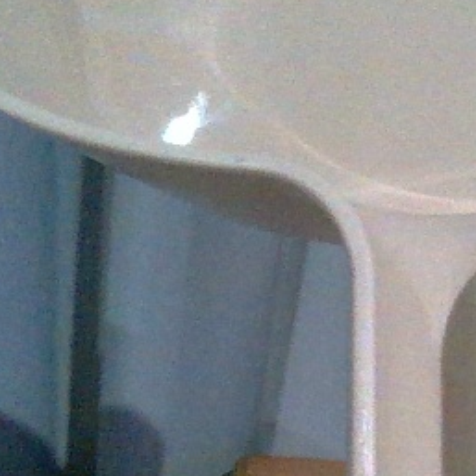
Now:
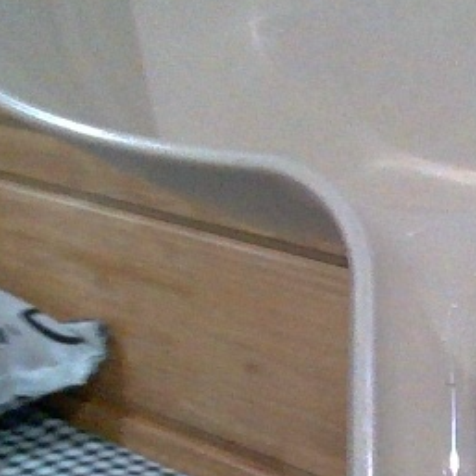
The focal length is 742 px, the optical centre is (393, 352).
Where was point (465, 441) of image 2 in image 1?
moved
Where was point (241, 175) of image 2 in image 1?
on the gripper
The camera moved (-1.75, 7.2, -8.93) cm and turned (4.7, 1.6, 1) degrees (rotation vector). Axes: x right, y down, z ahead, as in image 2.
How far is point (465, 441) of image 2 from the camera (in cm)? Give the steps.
Same point in image 1: it moved, so can't triangulate
Depth: about 10.0 cm
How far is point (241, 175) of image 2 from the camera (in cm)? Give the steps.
Same point in image 1: it moves with the camera, so can't triangulate
Depth: about 9.9 cm
